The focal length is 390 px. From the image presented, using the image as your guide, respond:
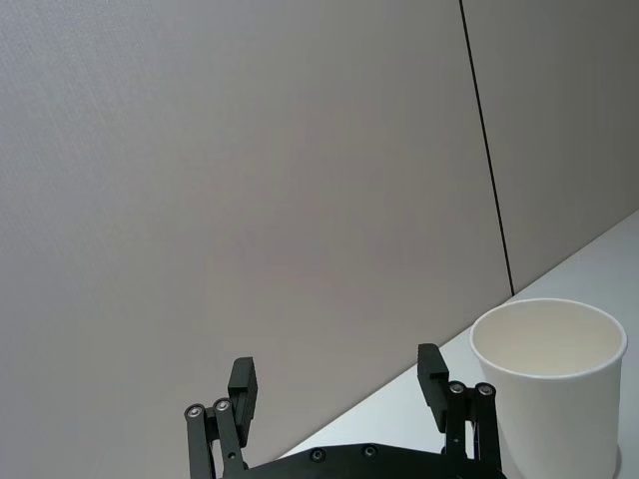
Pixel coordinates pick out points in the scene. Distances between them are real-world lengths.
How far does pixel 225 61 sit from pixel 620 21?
54.6 cm

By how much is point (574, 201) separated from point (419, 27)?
0.342 metres

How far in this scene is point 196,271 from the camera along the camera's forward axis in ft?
1.012

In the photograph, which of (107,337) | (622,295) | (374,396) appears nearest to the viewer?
(107,337)

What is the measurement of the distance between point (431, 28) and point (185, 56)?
0.791 ft

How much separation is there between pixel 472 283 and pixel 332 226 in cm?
20.7

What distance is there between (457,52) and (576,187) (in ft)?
0.917

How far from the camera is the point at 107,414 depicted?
0.291m

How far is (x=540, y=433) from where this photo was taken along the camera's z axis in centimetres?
22.7

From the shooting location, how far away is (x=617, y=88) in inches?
21.54

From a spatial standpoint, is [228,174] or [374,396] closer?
[228,174]

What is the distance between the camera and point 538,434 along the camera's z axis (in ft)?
0.749

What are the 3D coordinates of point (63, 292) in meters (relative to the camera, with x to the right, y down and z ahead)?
(-0.177, 0.041, 0.267)

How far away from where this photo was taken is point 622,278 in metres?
0.461

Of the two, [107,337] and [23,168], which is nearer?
[23,168]

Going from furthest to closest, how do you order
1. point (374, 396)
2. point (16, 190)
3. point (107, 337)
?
point (374, 396), point (107, 337), point (16, 190)

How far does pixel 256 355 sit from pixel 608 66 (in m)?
0.587

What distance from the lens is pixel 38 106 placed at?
0.247 m

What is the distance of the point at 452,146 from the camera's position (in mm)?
418

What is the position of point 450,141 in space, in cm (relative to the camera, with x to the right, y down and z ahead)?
(13.7, -9.8, 41.5)

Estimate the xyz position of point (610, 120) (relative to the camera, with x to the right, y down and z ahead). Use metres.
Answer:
(0.410, -0.161, 0.552)

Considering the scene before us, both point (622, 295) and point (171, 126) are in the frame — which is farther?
point (622, 295)

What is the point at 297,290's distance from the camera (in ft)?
1.161
